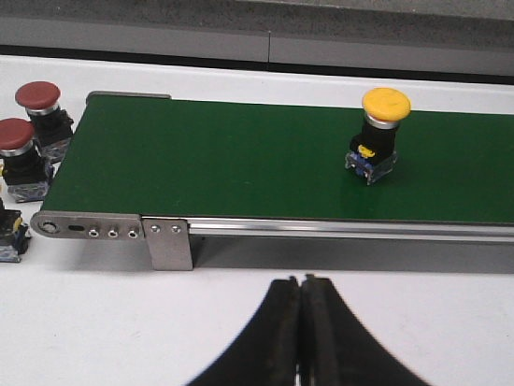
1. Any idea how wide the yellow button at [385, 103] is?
Around 1.5 inches across.
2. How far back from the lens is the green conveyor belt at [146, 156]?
Its depth is about 15.5 inches.
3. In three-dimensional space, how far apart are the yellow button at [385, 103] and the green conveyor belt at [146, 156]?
Around 8.1 inches.
